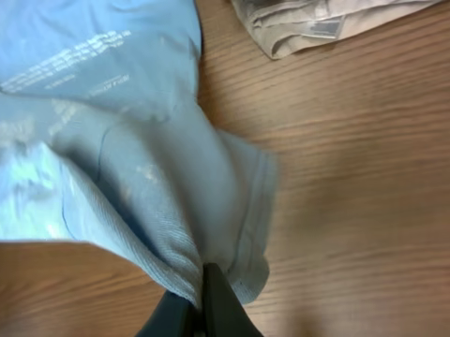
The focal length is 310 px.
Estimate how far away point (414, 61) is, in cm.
32.4
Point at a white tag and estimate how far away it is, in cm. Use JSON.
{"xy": [325, 28], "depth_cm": 32.4}
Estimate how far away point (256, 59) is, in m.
0.372
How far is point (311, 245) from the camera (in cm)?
37.7
